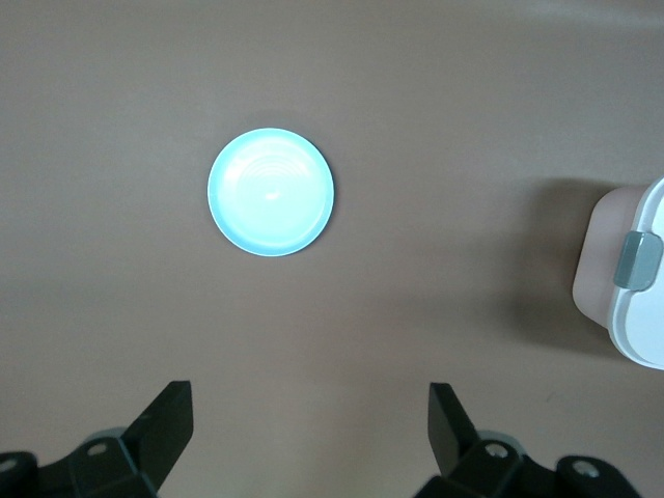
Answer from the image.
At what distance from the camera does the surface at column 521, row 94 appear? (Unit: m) 0.569 m
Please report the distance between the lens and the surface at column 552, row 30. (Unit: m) 0.556 m
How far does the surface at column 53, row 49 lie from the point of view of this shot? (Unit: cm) 58.8 cm
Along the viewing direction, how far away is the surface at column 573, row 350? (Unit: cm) 61.6 cm
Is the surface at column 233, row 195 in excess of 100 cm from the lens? No
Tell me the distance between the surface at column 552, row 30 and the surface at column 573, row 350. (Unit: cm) 46.9 cm
